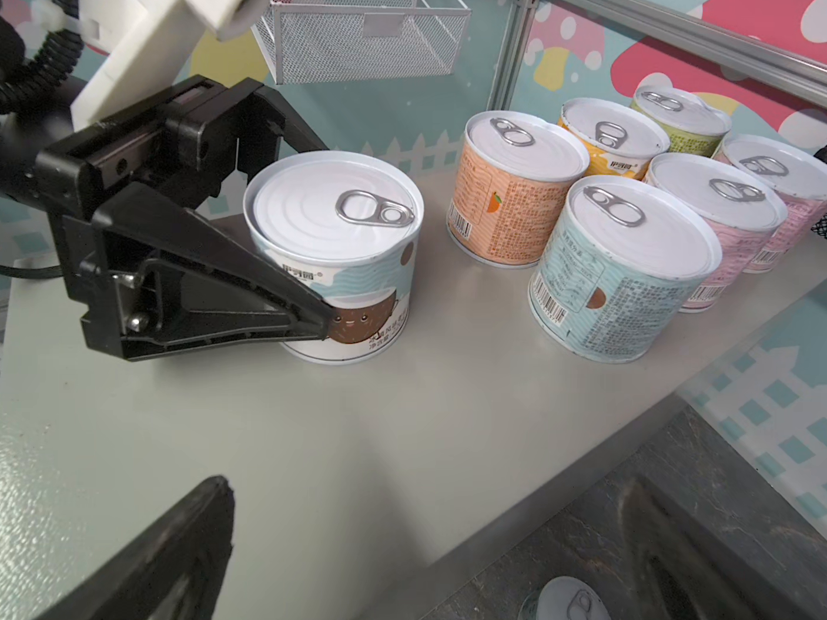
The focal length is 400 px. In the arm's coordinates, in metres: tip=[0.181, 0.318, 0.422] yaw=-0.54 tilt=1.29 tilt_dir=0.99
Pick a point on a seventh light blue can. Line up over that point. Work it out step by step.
Seventh light blue can: at (335, 216)
Spot straight below the gripper: (393, 574)
Gap right in the picture ≈ -0.036 m
Gap up in the picture ≈ 0.102 m
Picture right, in the arm's axes = (cos(yaw), sin(yaw)) = (cos(-0.54), sin(-0.54)) = (0.858, -0.514)
Picture up, in the arm's axes = (-sin(yaw), cos(yaw)) = (0.514, 0.858)
Move = gap right × picture right + gap up × picture up = -0.036 × (0.858, -0.514) + 0.102 × (0.514, 0.858) = (0.022, 0.106) m
Target = tip + move = (0.181, 0.318) + (0.022, 0.106) = (0.203, 0.424) m
Length of the move = √(0.022² + 0.106²) = 0.108 m
Lined up already (within 0.02 m)? 0.108 ≥ 0.02, so no
